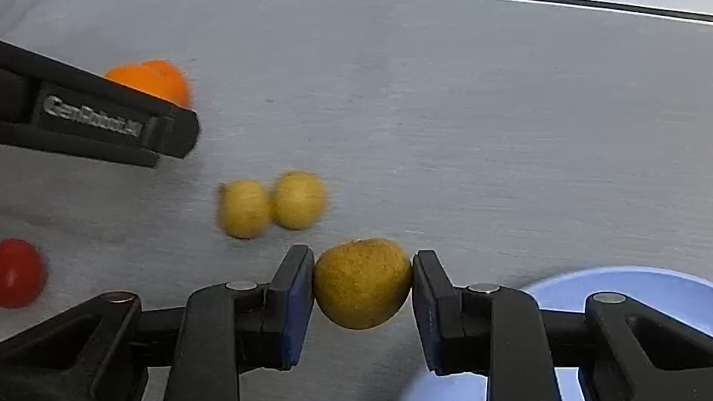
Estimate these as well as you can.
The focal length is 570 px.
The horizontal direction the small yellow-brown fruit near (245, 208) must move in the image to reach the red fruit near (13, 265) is left.
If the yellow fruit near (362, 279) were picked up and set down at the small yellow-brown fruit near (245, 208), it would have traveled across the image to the left.
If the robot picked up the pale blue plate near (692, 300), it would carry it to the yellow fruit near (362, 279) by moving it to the left in the frame.
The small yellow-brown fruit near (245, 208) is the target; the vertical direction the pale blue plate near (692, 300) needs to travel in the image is up.
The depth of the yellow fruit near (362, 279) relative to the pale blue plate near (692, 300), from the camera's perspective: closer.
